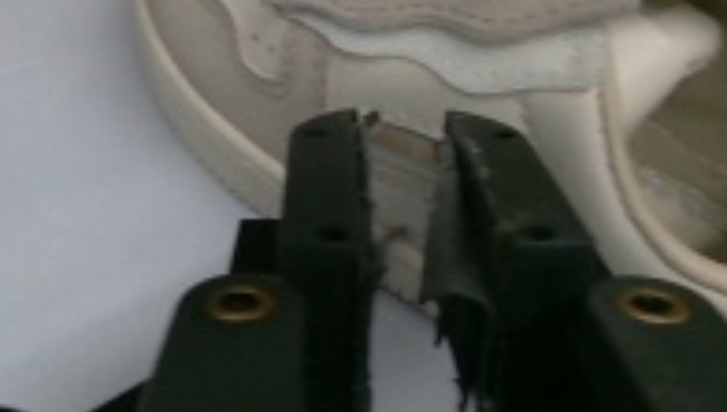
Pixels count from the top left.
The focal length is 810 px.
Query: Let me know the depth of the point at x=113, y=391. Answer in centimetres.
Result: Approx. 14.3 cm.
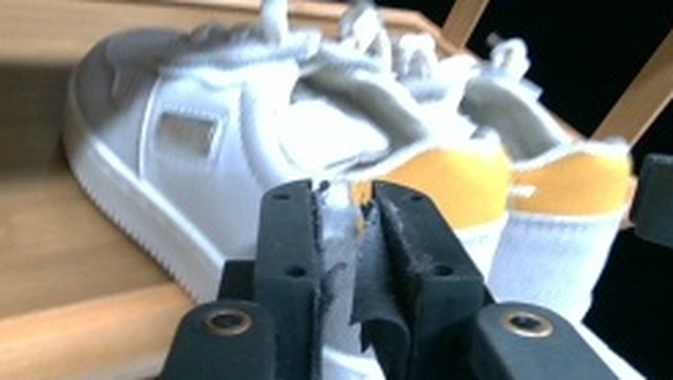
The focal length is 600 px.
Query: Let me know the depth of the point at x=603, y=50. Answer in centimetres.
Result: Approx. 116.3 cm.
